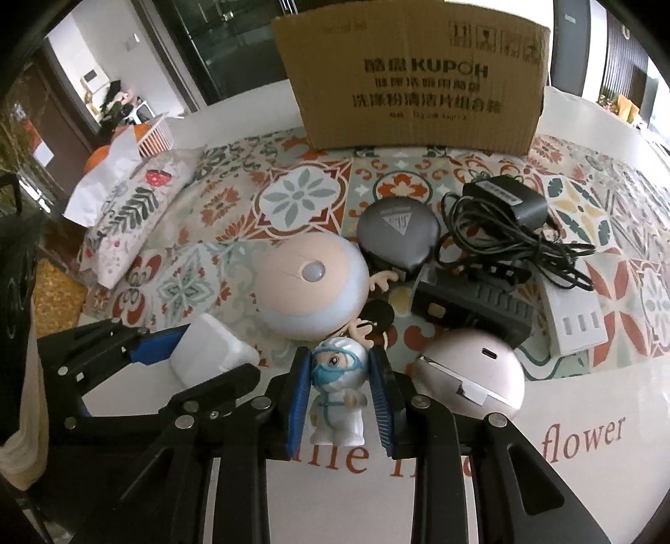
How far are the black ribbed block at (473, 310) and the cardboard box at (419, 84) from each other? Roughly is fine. Roughly 180 mm.
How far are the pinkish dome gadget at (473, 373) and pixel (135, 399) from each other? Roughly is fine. Roughly 260 mm.
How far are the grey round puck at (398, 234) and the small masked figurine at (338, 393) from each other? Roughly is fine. Roughly 94 mm.
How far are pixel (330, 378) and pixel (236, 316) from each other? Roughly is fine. Roughly 102 mm.
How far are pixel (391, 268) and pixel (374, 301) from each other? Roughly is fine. Roughly 22 mm.
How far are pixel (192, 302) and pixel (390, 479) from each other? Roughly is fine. Roughly 195 mm.
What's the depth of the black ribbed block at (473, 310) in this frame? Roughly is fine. 118 mm.
